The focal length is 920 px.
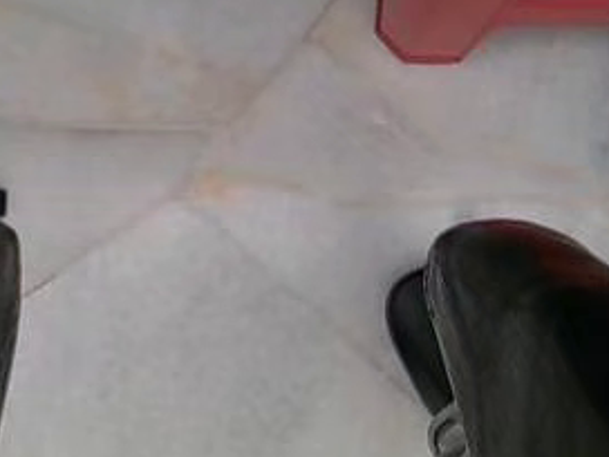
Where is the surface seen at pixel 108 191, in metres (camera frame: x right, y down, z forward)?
(-0.148, -0.028, 0.680)

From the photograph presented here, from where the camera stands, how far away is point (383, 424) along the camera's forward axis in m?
0.671

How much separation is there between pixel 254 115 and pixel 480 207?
0.172 metres

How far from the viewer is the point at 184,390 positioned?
680 mm

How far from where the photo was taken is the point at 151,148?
0.677 m

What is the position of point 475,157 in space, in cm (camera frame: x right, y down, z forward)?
(11.8, -5.0, 66.4)

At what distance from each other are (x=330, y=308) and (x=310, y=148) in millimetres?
115

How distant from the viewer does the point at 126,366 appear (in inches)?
26.86

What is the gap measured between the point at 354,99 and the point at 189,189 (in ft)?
0.449

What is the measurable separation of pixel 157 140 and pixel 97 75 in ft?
0.226

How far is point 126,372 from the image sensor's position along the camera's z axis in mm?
682

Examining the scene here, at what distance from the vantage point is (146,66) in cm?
67.5

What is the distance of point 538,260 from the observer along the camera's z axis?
0.087 metres

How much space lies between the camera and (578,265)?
0.086 metres

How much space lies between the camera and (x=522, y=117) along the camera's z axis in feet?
2.173

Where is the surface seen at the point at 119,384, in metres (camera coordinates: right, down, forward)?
(-0.139, 0.117, 0.683)

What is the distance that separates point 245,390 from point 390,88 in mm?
243

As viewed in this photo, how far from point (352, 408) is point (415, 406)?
4.4 cm
